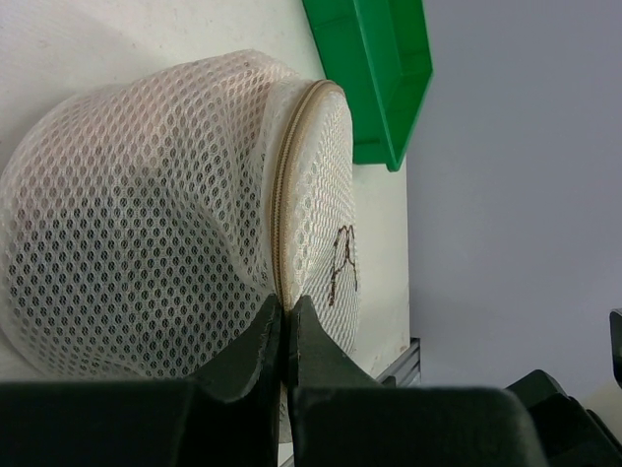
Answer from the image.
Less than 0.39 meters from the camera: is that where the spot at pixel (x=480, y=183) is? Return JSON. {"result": false}
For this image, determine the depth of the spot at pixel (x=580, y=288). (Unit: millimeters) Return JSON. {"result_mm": 680}
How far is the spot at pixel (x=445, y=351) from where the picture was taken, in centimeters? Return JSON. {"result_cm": 79.0}
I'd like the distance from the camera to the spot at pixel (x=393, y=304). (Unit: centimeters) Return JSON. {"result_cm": 67.9}
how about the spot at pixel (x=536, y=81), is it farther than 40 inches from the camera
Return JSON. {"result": false}
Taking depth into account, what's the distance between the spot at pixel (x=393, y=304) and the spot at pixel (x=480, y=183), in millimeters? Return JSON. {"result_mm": 312}
